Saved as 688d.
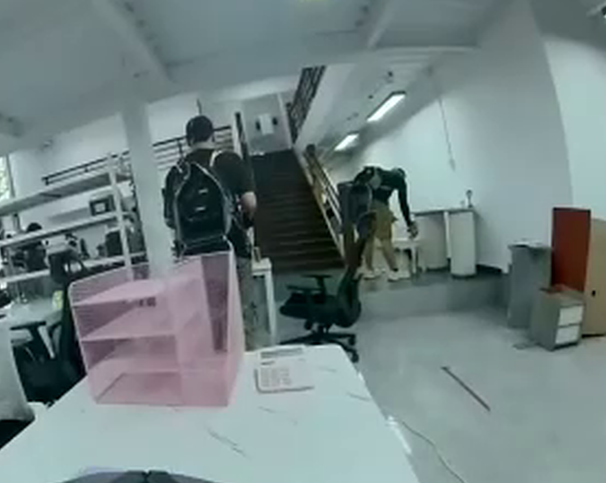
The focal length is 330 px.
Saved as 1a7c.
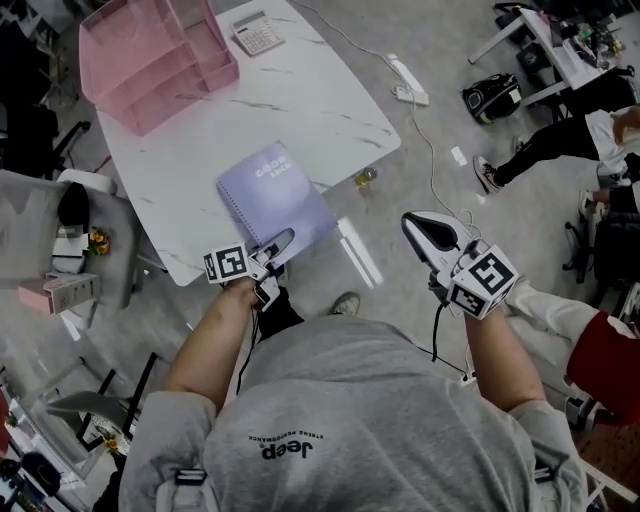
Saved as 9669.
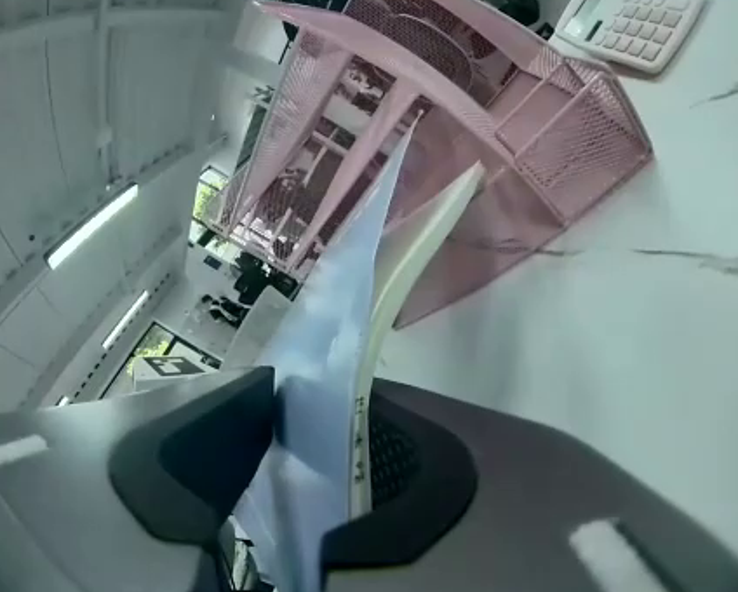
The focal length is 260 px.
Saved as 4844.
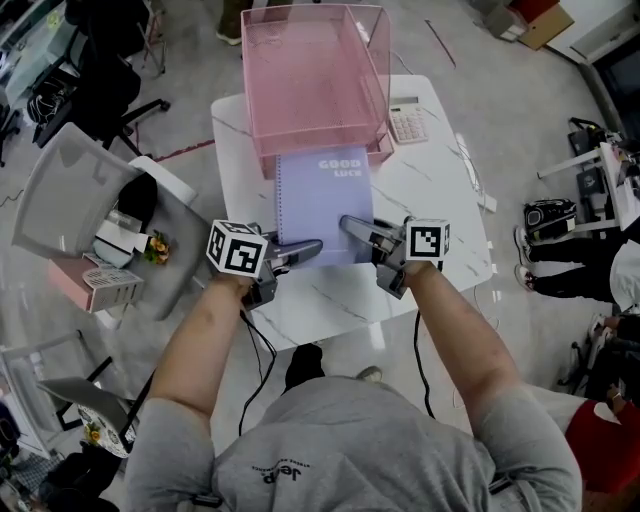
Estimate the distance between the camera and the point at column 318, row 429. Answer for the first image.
0.52m
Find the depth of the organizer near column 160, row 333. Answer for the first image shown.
0.57m
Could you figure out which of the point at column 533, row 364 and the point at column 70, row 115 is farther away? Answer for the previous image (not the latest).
the point at column 70, row 115
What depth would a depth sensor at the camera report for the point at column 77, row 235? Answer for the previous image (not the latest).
1.28m
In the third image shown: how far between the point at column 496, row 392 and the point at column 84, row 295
4.09m
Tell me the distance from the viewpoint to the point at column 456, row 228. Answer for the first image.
4.02m
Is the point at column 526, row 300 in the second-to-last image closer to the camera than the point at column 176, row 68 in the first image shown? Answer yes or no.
yes
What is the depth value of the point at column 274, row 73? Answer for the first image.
3.34m
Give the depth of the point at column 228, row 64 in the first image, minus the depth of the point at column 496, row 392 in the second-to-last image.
3.07m
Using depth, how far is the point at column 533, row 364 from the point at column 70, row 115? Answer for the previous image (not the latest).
2.70m
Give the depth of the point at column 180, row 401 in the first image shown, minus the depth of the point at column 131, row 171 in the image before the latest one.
-1.34m
